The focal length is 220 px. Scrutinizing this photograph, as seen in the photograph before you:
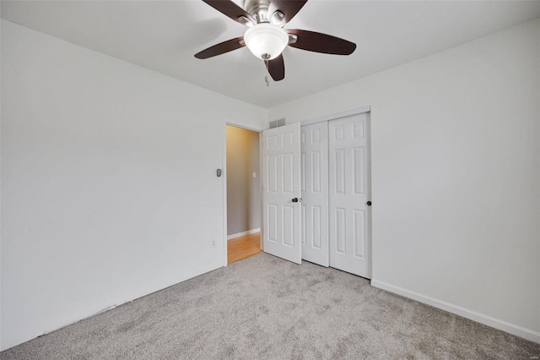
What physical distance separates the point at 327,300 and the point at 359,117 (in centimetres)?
210

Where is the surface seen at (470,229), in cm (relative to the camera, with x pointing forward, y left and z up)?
(190, -176, -43)

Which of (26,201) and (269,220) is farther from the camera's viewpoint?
(269,220)

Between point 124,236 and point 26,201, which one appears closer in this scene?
point 26,201

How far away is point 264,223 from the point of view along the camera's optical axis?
11.7 ft

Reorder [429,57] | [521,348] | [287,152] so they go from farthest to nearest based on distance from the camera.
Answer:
[287,152], [429,57], [521,348]

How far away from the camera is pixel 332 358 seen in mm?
1469

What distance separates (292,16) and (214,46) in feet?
1.87

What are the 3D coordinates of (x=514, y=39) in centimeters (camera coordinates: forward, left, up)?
(171, -194, 111)

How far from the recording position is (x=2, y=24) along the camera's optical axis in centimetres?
159

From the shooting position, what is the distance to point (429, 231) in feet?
6.89

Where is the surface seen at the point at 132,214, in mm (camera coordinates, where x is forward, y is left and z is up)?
(2215, 1406, -350)

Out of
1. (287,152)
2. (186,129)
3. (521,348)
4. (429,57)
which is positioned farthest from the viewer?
(287,152)

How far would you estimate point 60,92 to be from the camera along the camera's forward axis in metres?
1.83

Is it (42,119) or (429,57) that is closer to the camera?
(42,119)

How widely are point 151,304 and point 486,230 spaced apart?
3.12 metres

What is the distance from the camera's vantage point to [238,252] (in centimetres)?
357

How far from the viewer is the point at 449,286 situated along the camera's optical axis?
78.4 inches

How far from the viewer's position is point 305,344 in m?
1.60

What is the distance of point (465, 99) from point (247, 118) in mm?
2520

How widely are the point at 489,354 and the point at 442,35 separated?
2440 millimetres

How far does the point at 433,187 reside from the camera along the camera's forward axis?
207 cm

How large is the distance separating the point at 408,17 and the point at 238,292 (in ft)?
9.38
